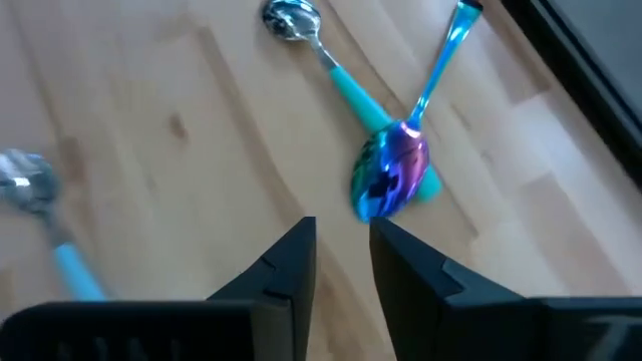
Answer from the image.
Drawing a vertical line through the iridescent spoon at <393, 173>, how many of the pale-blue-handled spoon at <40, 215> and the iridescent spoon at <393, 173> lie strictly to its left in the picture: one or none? one
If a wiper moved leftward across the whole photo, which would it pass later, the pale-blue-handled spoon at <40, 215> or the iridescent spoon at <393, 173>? the pale-blue-handled spoon
